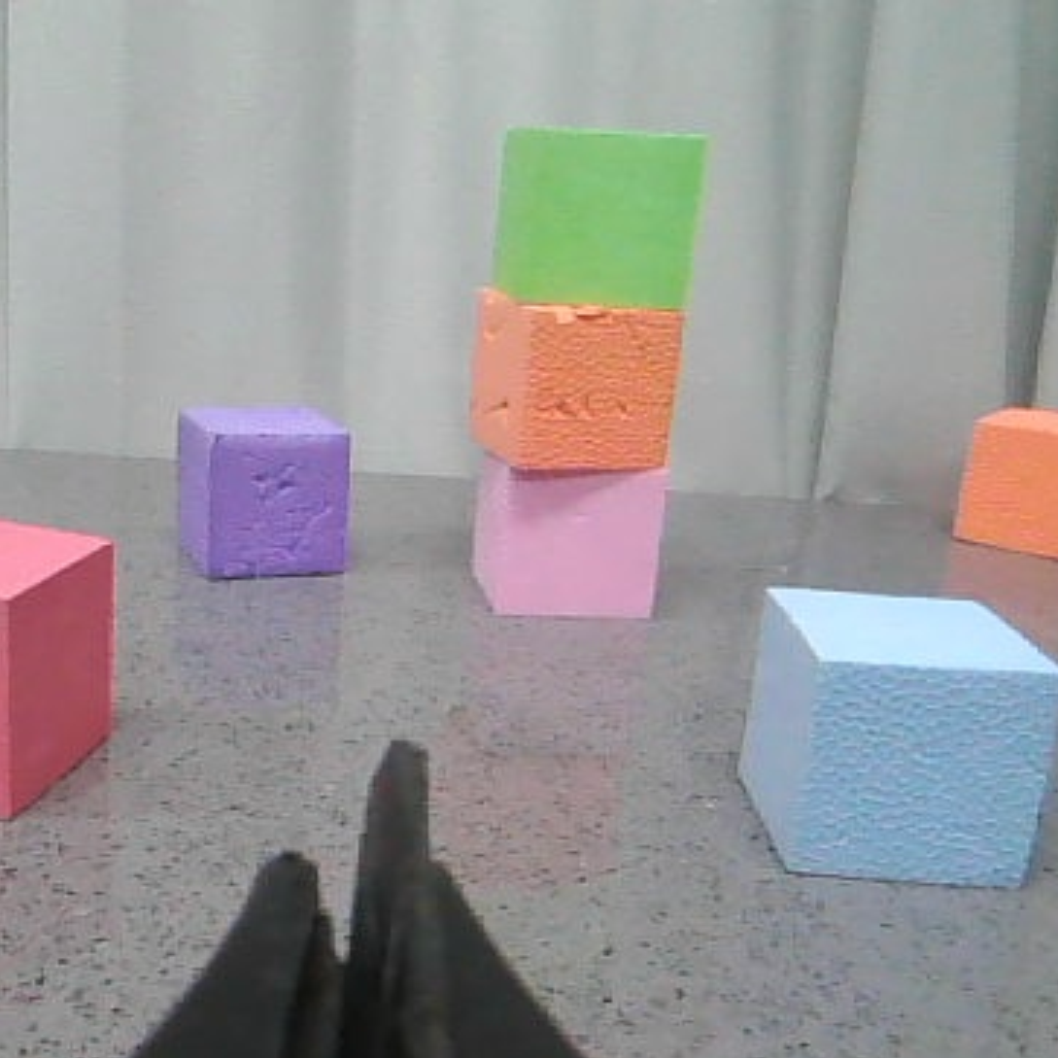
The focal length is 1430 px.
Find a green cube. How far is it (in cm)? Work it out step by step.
Pixel: (596, 205)
Edges: (500, 212), (695, 222)
Span in pixels = √((695 − 500)² + (222 − 212)²) = 195 px
Real span ≈ 7.2 cm
Distance = focal length × real span ÷ span in pixels = 1430 × 7.2 ÷ 195 = 52.8 cm
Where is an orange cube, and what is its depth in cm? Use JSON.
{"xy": [1044, 479], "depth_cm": 68.0}
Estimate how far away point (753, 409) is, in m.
0.775
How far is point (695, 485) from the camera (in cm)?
78.7
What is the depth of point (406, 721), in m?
0.446
